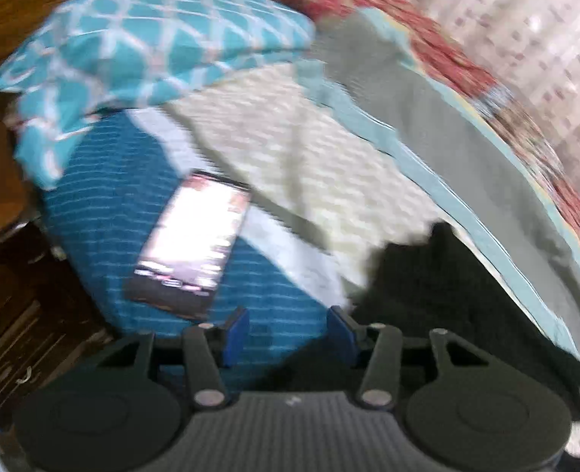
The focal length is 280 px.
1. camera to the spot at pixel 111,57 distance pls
0.259 m
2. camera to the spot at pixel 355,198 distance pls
0.369 m
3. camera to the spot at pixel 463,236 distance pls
0.425 m
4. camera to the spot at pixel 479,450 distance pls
0.034 m
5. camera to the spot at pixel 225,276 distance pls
0.250 m
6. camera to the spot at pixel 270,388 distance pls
0.199 m
